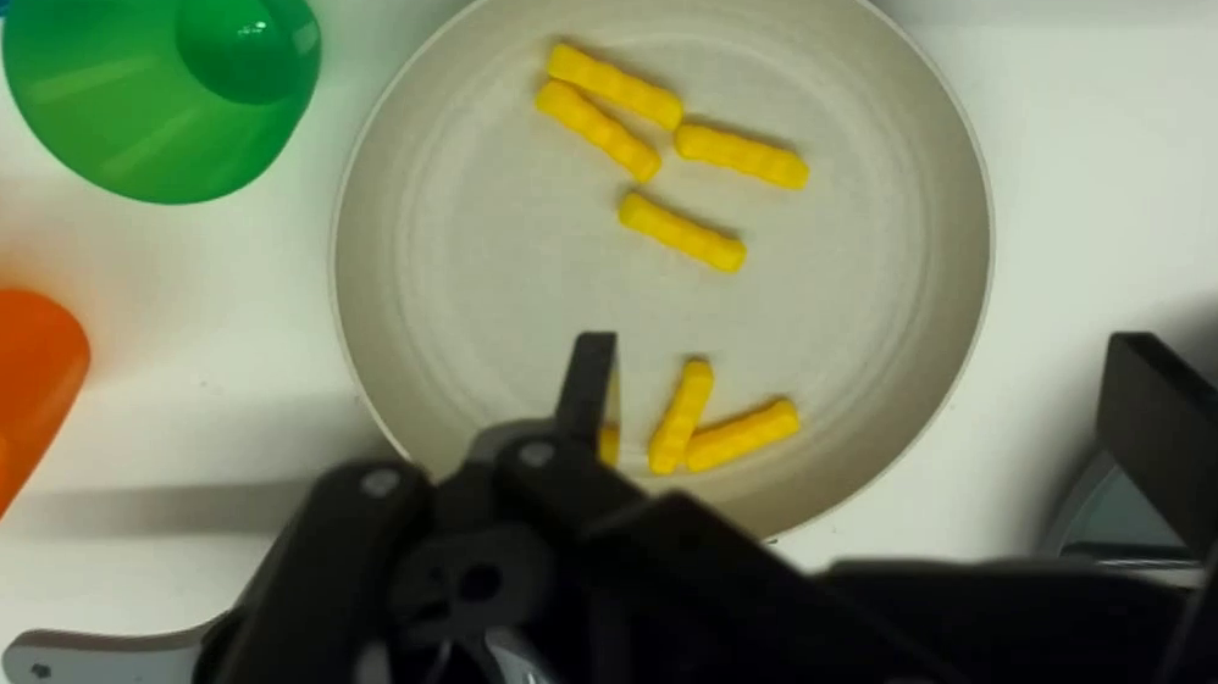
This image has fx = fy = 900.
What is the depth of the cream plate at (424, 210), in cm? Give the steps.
Real span: about 24.2 cm
Edge pixels: (350, 161), (988, 291)
Span in pixels = sqrt((988 - 350)^2 + (291 - 161)^2) = 651 px
Depth = focal length * real span / span in pixels = 900 * 24.2 / 651 = 33.5 cm
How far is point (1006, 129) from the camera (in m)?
0.36
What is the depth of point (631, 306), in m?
0.37
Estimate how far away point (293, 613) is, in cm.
8.7
